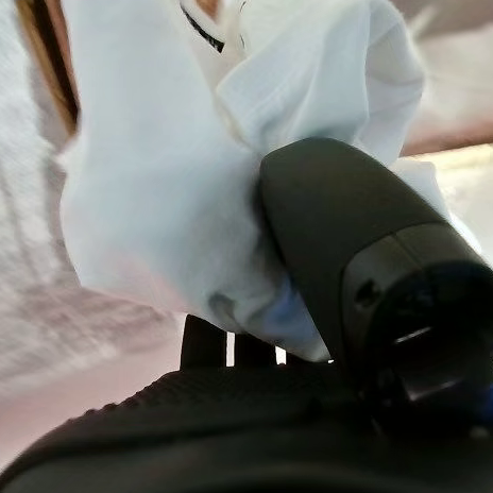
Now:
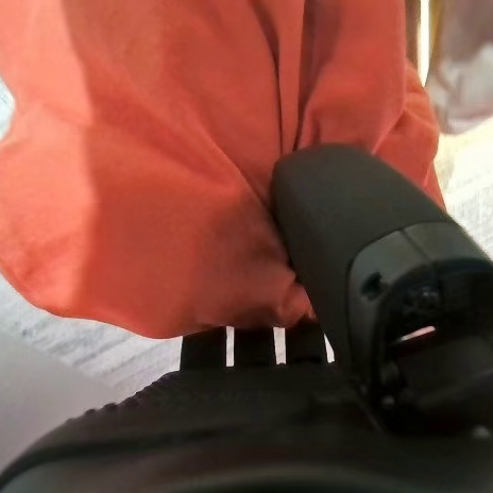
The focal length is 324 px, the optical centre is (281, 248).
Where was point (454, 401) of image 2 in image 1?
on the gripper
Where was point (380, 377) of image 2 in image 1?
on the gripper
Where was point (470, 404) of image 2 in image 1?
on the gripper
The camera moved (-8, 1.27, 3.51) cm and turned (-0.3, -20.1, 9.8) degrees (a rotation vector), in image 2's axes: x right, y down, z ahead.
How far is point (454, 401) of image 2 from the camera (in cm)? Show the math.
Match in image 1: it moves with the camera, so can't triangulate
Depth ≈ 4.7 cm
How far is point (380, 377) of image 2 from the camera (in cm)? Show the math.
Match in image 1: it moves with the camera, so can't triangulate
Depth ≈ 5.3 cm
